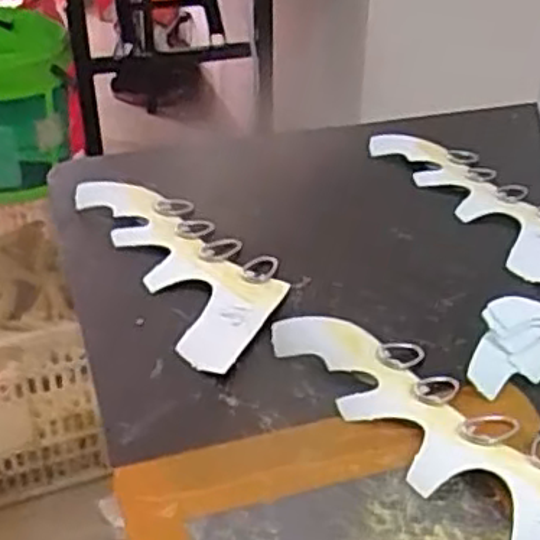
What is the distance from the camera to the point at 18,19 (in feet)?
5.126

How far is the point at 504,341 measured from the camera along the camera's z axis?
46.7 cm

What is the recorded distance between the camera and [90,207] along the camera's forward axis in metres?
0.611

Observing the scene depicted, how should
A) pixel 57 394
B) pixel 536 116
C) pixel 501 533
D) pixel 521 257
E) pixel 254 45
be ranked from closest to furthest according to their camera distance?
pixel 501 533 < pixel 521 257 < pixel 536 116 < pixel 57 394 < pixel 254 45

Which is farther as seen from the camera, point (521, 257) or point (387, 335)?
point (521, 257)

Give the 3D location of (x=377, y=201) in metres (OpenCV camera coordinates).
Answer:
(0.085, -0.054, 0.645)

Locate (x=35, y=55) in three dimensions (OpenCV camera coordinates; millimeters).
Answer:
(-399, -365, 1413)

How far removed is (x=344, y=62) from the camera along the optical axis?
5.147 ft

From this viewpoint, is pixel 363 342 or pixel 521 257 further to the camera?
pixel 521 257

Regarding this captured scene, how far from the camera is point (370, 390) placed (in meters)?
0.445

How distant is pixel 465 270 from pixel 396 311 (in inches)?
2.61

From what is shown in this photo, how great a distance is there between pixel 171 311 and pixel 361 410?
143mm

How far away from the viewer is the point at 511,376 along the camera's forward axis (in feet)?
1.496

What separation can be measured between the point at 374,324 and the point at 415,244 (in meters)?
0.105

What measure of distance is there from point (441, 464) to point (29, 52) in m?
1.216

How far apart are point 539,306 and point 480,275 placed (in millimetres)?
64

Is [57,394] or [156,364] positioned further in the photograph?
[57,394]

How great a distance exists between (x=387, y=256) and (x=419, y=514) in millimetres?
226

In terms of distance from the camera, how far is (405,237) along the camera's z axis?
23.30 inches

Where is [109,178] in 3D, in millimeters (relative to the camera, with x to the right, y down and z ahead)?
(-124, -70, 635)

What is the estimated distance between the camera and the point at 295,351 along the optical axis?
47.4cm

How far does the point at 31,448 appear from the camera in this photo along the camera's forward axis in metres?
1.273

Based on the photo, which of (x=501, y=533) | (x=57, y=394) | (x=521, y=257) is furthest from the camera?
(x=57, y=394)
